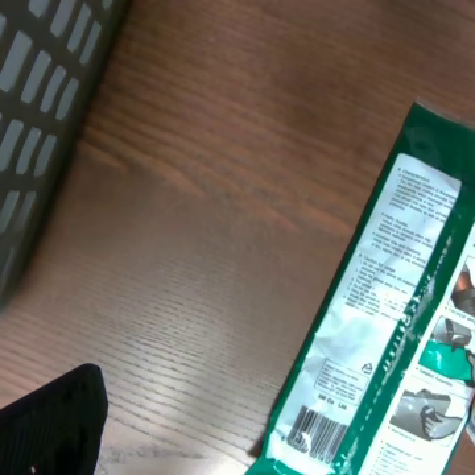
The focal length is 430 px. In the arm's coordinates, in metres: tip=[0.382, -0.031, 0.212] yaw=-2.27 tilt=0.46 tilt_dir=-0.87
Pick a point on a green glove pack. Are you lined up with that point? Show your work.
Green glove pack: at (467, 203)
Spot straight below the gripper: (264, 281)
Gap right in the picture ≈ 0.147 m
Gap up in the picture ≈ 0.058 m
Picture right, in the arm's axes = (cos(yaw), sin(yaw)) = (cos(-2.27), sin(-2.27)) = (-0.644, -0.765)
Picture up, in the arm's axes = (-sin(yaw), cos(yaw)) = (0.765, -0.644)
Move = gap right × picture right + gap up × picture up = 0.147 × (-0.644, -0.765) + 0.058 × (0.765, -0.644) = (-0.050, -0.150) m
New position = tip + move = (0.382, -0.031) + (-0.050, -0.150) = (0.332, -0.181) m
Distance to move = √((-0.050)² + (-0.150)²) = 0.158 m
Lined up (within 0.02 m)? 0.158 ≥ 0.02, so no
